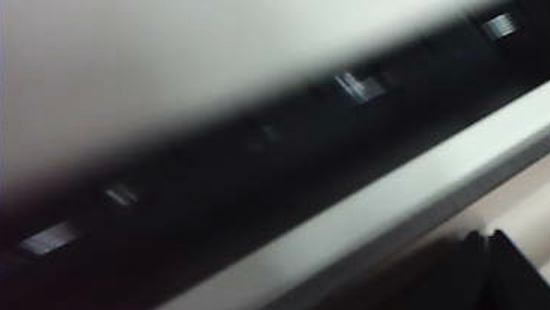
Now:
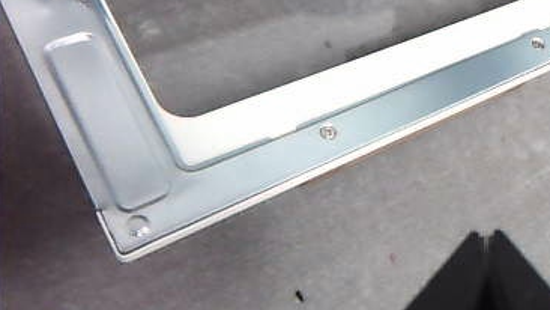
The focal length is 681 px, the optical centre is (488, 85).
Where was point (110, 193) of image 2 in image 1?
out of view
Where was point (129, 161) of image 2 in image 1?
out of view
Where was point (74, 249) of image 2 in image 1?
out of view
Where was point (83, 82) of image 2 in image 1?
out of view
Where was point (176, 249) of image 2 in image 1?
out of view
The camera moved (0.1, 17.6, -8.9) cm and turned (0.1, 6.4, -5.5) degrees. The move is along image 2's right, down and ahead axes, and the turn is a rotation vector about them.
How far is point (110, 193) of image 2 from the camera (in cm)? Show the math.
Same point in image 1: out of view, so can't triangulate
Depth ≈ 23.8 cm
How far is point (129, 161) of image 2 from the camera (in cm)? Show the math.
Same point in image 1: out of view, so can't triangulate
Depth ≈ 24.6 cm
